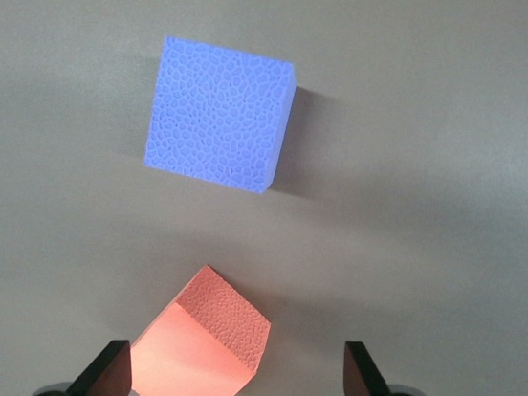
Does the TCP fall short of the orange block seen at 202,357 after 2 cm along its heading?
yes
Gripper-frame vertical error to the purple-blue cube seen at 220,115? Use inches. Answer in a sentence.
The up/down offset of the purple-blue cube seen at 220,115 from the tool axis, in gripper coordinates, is 4.4 in up.
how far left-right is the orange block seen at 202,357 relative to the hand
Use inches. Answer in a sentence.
The side offset from the fingertips to the orange block seen at 202,357 works out to 0.8 in to the left.
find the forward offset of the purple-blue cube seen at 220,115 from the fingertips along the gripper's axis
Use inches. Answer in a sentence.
The remaining forward travel before the fingers are even with the purple-blue cube seen at 220,115 is 0.6 in.
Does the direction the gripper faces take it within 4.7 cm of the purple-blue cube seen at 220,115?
no
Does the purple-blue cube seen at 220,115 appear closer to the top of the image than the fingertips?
Yes.
